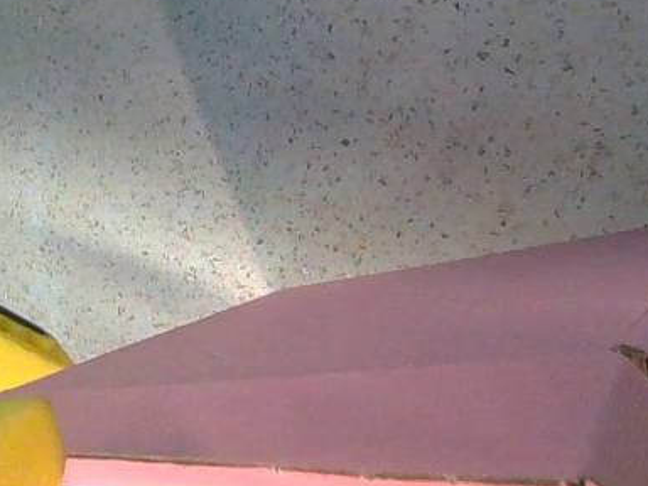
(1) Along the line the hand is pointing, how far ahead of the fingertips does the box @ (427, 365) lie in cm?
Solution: 1.4 centimeters.
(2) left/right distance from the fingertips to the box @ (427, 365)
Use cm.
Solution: Right: 0.7 centimeters.
